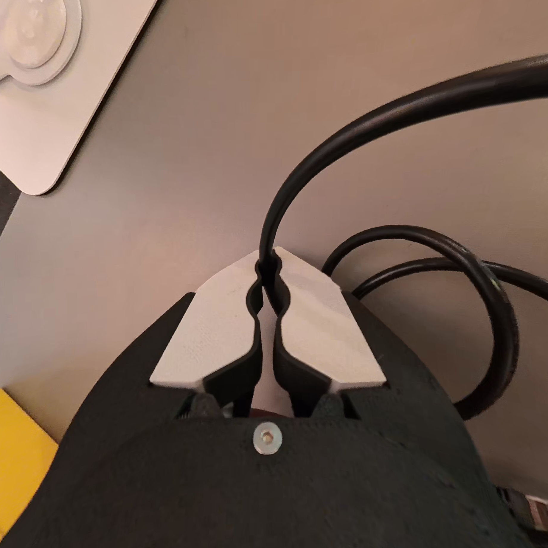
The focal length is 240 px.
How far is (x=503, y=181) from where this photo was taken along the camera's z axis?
12.4cm

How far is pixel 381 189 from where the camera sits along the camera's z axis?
0.137 metres

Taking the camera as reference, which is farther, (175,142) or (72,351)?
(72,351)

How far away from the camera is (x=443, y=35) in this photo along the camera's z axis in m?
0.129

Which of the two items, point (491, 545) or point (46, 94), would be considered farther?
point (46, 94)

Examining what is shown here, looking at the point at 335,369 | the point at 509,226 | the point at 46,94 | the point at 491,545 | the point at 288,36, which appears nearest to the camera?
the point at 491,545

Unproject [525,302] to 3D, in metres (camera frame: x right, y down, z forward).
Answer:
(0.125, 0.014, 0.122)

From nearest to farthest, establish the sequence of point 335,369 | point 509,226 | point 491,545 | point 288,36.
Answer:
point 491,545 < point 335,369 < point 509,226 < point 288,36

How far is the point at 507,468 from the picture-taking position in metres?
0.125

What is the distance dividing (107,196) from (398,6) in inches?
8.74

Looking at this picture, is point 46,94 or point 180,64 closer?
point 180,64

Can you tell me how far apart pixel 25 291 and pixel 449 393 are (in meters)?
0.317

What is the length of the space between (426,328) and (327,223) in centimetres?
7.9

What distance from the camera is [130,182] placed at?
0.176m

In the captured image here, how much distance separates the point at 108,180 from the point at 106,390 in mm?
179

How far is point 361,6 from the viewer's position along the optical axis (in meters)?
0.138

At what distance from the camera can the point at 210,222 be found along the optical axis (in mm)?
161

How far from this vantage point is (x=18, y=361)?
203 millimetres

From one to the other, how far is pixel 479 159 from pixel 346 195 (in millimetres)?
67

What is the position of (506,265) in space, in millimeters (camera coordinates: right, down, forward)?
(114, -4, 121)

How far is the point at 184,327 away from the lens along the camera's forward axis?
0.078m

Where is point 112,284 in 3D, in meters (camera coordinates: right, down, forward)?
(-0.124, 0.008, 0.180)

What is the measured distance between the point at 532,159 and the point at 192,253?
194 mm
